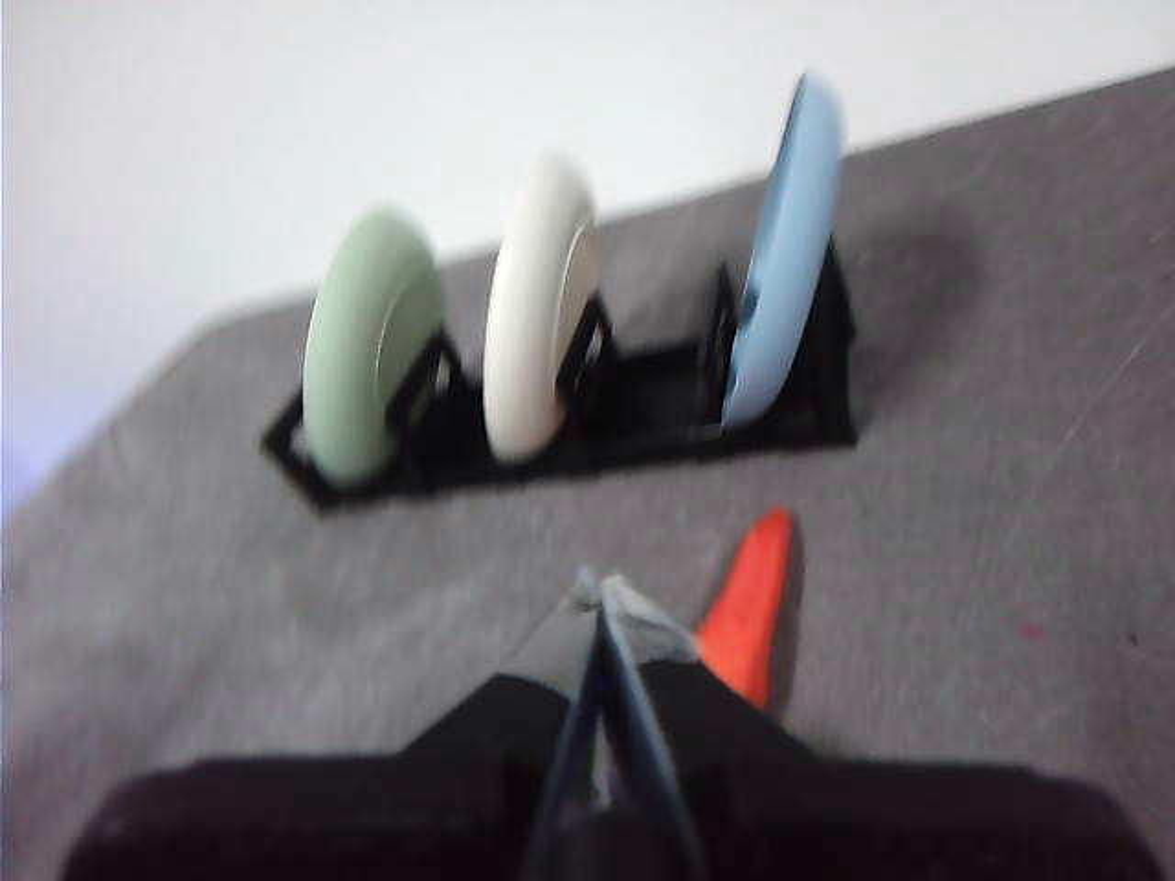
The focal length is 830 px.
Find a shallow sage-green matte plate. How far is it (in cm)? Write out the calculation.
Location: (377, 307)
Edge pixels: (319, 471), (410, 227)
Span in pixels = sqrt((410 - 319)**2 + (471 - 227)**2) = 260 px
Actual span ~ 16.7 cm
Distance = focal length * actual span / span in pixels = 830 * 16.7 / 260 = 53.3 cm
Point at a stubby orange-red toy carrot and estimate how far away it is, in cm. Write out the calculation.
Location: (737, 632)
Edge pixels: (716, 599), (780, 609)
Span in pixels = sqrt((780 - 716)**2 + (609 - 599)**2) = 65 px
Actual span ~ 3.0 cm
Distance = focal length * actual span / span in pixels = 830 * 3.0 / 65 = 38.3 cm
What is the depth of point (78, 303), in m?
1.100
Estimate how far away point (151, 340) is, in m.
1.123
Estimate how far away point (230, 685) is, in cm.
51.9
